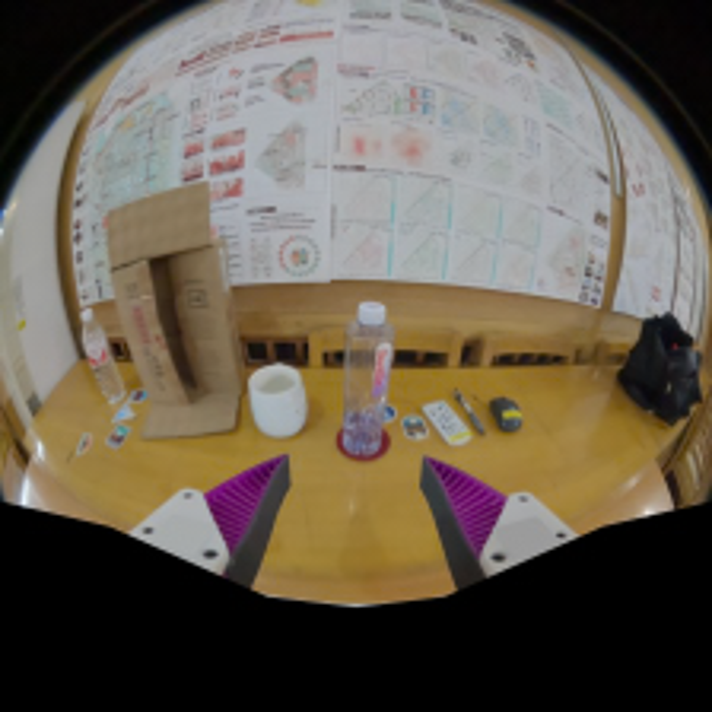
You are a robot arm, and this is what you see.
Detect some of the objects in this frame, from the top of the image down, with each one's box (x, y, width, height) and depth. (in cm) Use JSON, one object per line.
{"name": "cardboard box", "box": [108, 184, 137, 255], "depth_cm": 42.8}
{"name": "clear plastic bottle", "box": [343, 302, 51, 156], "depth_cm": 31.3}
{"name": "wooden chair", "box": [308, 327, 156, 42], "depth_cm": 64.3}
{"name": "wooden chair", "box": [470, 334, 105, 32], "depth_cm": 64.8}
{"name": "white ceramic mug", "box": [248, 362, 60, 77], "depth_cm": 38.8}
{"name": "white remote control", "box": [423, 400, 47, 45], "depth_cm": 49.4}
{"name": "small sticker card", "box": [111, 404, 26, 19], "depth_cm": 43.6}
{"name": "small sticker card", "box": [400, 413, 29, 29], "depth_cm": 47.6}

